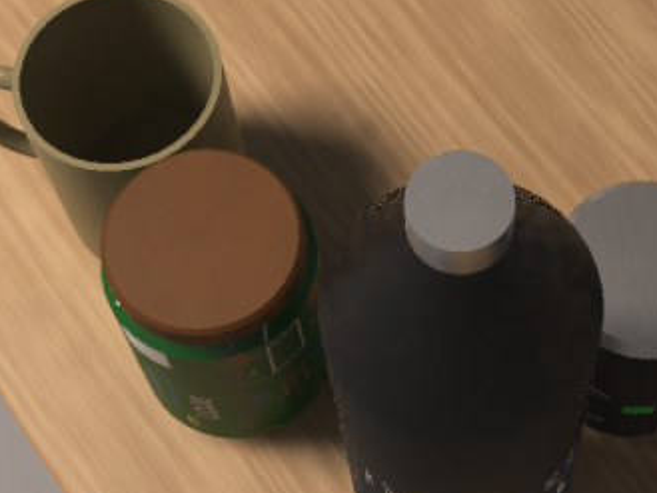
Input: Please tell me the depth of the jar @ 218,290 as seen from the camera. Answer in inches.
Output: 27.0 inches
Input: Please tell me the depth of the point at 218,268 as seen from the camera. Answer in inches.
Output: 27.1 inches
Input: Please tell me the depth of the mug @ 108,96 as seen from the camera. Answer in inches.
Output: 32.7 inches
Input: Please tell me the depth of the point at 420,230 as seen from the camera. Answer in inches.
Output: 19.2 inches
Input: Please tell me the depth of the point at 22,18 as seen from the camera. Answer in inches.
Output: 34.8 inches
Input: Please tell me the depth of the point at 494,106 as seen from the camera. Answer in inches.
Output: 33.4 inches
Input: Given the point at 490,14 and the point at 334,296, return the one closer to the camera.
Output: the point at 334,296
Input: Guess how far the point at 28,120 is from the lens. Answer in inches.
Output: 29.4 inches
